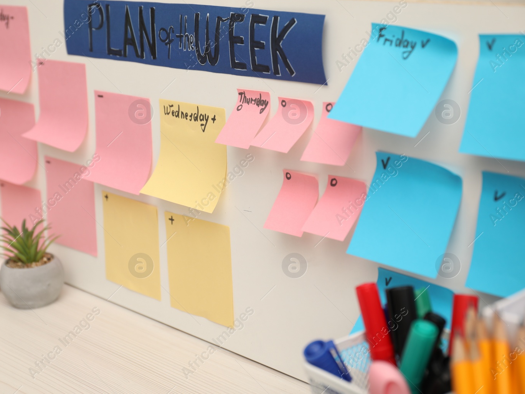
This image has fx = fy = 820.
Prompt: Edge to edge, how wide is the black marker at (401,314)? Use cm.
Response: Somewhere near 1.7 centimetres.

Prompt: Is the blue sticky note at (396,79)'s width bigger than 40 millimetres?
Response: Yes.

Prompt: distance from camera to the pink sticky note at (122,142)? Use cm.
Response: Close to 68.7 centimetres.

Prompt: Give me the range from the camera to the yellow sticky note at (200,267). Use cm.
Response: Roughly 65.7 centimetres.

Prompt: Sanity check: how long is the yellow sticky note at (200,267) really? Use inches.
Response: I make the yellow sticky note at (200,267) about 3.4 inches.

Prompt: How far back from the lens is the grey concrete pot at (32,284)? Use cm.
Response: That's 72.0 centimetres.

